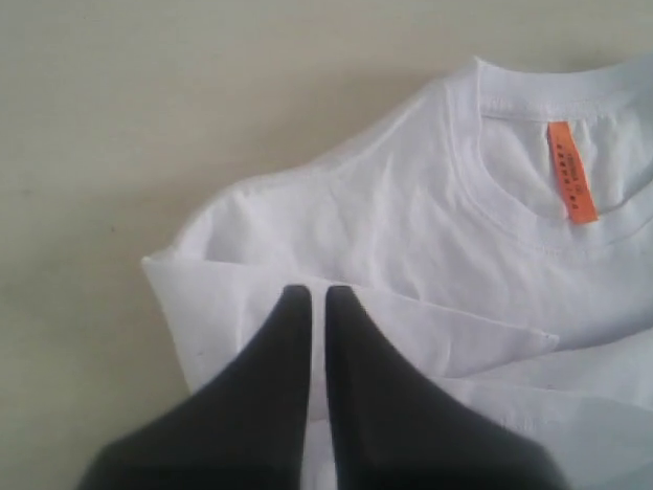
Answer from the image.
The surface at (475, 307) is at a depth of 25.5 centimetres.
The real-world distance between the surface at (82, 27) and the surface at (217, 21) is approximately 5.6 centimetres.
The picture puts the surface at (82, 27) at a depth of 21.0 centimetres.
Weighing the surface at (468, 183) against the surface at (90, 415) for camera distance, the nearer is the surface at (90, 415).
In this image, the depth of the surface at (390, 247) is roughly 24.4 centimetres.
